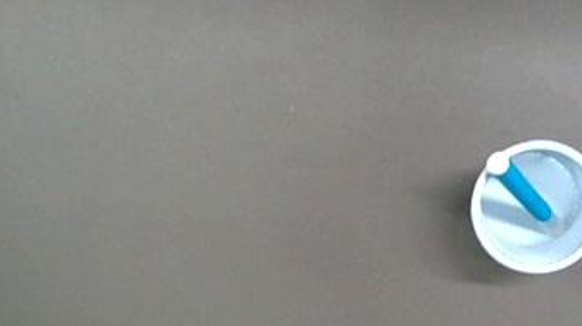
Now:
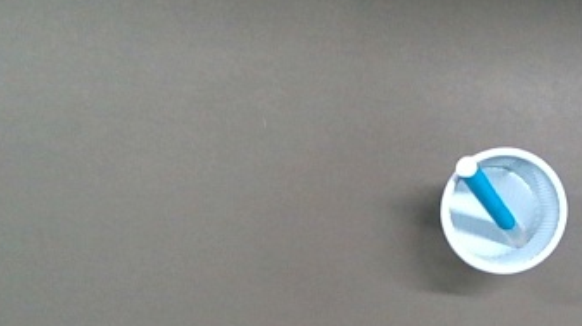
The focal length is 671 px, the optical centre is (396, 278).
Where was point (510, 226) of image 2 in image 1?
[546, 218]
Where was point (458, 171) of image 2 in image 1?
[489, 168]
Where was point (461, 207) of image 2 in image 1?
[495, 196]
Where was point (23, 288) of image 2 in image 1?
[60, 276]
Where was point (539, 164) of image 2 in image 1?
[576, 158]
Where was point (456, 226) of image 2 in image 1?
[490, 217]
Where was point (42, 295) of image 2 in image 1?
[78, 282]
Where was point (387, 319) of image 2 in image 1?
[419, 309]
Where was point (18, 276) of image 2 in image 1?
[55, 264]
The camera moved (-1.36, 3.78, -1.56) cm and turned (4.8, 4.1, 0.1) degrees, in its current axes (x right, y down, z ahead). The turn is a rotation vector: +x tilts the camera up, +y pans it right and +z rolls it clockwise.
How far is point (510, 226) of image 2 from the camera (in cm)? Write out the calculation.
Match in image 1: (546, 218)
Lens distortion: small
With the camera's turn undone = (546, 218) rotated by (-4.8, -4.1, -0.1) degrees = (496, 275)
Parallax in y = 275 - 226 = 49 px
Pixels from centre = 275 - 278 = -3 px
Depth = (focal length × move down - pixels from centre × move ahead) / parallax = (671 × 3.78 - (-3) × (-1.56)) / 49 = (2536.38 - 4.68) / 49 = 2531.7 / 49 = 51.7 cm
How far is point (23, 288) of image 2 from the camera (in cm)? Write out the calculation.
Match in image 1: (60, 276)
Lens distortion: small
With the camera's turn undone = (60, 276) rotated by (-4.8, -4.1, -0.1) degrees = (-4, 334)
Parallax in y = 334 - 288 = 46 px
Pixels from centre = 334 - 278 = 56 px
Depth = (focal length × move down - pixels from centre × move ahead) / parallax = (671 × 3.78 - 56 × (-1.56)) / 46 = (2536.38 - (-87.36)) / 46 = 2623.74 / 46 = 57.0 cm
